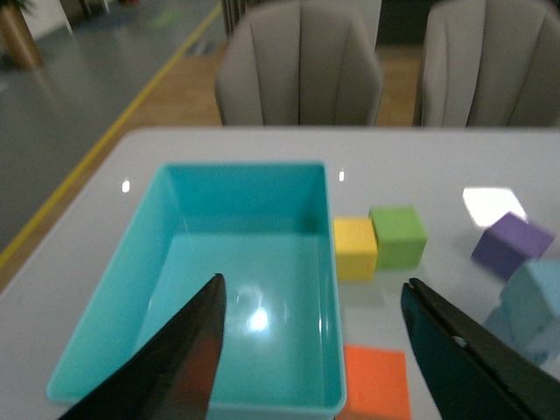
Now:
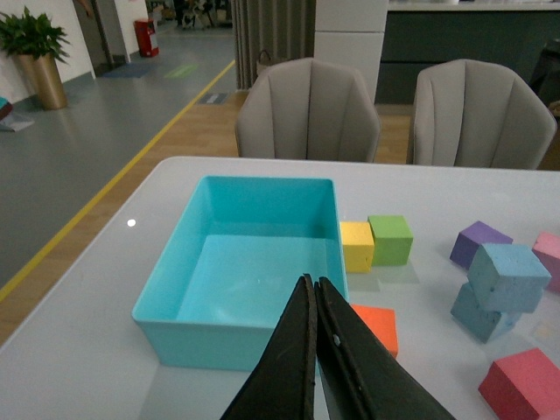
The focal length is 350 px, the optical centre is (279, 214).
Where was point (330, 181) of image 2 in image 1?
[320, 165]
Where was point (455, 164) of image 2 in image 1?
[469, 120]
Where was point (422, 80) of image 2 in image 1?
[433, 20]
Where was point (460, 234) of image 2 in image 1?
[486, 231]
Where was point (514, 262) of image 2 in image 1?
out of view
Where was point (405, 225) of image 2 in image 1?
[417, 220]
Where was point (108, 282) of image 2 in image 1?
[52, 305]
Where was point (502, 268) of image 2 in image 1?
[557, 303]
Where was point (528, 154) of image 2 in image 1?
[559, 106]
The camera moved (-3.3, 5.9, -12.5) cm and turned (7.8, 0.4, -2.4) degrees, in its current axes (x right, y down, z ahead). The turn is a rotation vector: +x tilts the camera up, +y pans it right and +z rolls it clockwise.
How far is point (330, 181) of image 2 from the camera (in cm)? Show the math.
Same point in image 1: (320, 165)
Lens distortion: small
Without the rotation = (320, 165) rotated by (-7.8, -0.4, 2.4) degrees = (318, 215)
Parallax in y = 215 - 181 = 34 px
Pixels from centre = 215 - 214 = 1 px
Depth = (focal length * move down - pixels from centre * move ahead) / parallax = (350 * 5.9 - 1 * (-12.5)) / 34 = (2065 - (-12.5)) / 34 = 2077.5 / 34 = 61.1 cm
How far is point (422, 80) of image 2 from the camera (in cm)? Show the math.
Same point in image 1: (433, 20)
Lens distortion: small
Without the rotation = (433, 20) rotated by (-7.8, -0.4, 2.4) degrees = (427, 85)
Parallax in x = 427 - 422 = 5 px, too small to triangulate
Estimated depth: about 105.5 cm
